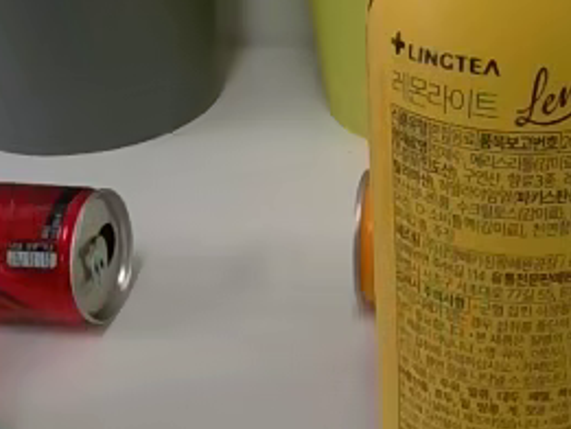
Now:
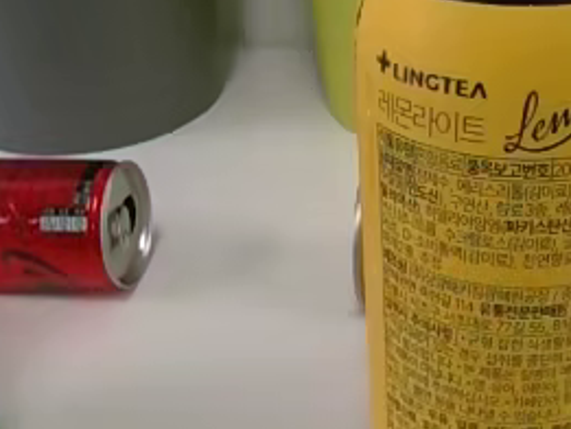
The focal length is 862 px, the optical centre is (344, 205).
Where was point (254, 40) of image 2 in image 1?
[254, 39]
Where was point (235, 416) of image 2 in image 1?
[245, 399]
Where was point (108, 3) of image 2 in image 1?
[110, 0]
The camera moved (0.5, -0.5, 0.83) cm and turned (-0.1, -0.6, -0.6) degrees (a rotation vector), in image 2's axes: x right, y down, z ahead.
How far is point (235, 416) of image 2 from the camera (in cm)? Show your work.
In image 1: (245, 399)
Lens distortion: small
With the camera's turn undone = (245, 399) rotated by (0.1, 0.6, 0.6) degrees = (252, 396)
Parallax in y = 396 - 416 = -20 px
Pixels from centre = 396 - 205 = 191 px
Depth = (focal length * move down - pixels from centre * move ahead) / parallax = (862 * (-0.5) - 191 * 0.83) / (-20) = (-431 - 158.53) / (-20) = -589.53 / (-20) = 29.5 cm
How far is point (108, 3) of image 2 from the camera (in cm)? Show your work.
In image 1: (110, 0)
Lens distortion: small
With the camera's turn undone = (110, 0) rotated by (0.1, 0.6, 0.6) degrees = (122, -3)
Parallax in x = 122 - 108 = 14 px
Pixels from centre = 122 - 344 = -222 px
Depth = (focal length * move right - pixels from centre * move ahead) / parallax = (862 * 0.5 - (-222) * 0.83) / 14 = (431 - (-184.26)) / 14 = 615.26 / 14 = 43.9 cm
